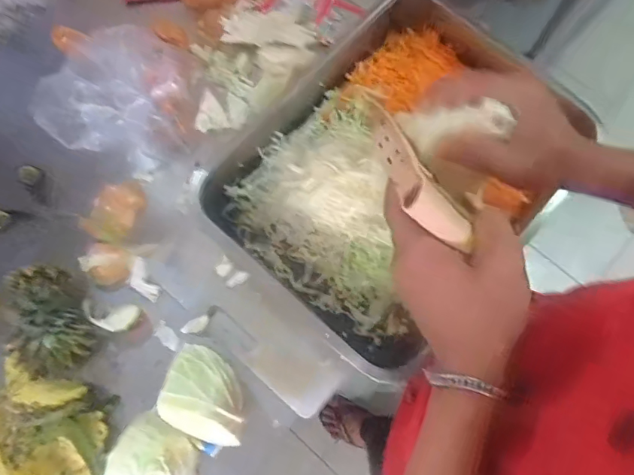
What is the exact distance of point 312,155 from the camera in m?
0.58

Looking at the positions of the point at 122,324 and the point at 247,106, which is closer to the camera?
the point at 122,324

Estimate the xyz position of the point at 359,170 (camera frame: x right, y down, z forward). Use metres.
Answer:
(0.049, -0.076, 0.537)

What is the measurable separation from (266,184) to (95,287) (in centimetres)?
24.7

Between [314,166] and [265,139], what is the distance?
0.08 metres

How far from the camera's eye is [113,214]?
619mm

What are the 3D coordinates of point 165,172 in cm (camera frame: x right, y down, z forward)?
(-20.4, -8.7, 63.6)

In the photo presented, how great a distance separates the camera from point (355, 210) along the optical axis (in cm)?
54.8

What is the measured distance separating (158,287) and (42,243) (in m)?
0.24

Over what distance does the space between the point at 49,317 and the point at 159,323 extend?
4.69 inches

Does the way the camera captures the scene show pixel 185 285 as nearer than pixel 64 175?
Yes

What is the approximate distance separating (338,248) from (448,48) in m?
0.32

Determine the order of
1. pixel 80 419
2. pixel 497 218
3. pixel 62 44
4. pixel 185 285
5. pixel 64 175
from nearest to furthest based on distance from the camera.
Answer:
pixel 497 218 < pixel 80 419 < pixel 185 285 < pixel 62 44 < pixel 64 175

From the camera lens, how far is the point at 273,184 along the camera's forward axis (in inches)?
23.72

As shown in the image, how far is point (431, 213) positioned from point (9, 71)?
2.268ft

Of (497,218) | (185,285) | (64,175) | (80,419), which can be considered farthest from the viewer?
(64,175)

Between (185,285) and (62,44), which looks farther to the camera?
(62,44)

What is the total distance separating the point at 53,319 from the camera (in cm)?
52.9

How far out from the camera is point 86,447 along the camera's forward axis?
1.728 feet

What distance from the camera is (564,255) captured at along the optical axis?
1.43 meters

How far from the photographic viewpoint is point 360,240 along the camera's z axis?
58.1 centimetres

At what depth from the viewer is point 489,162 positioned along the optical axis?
0.37 meters

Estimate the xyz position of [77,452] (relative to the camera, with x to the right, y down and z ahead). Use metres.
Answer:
(-0.264, 0.237, 0.524)
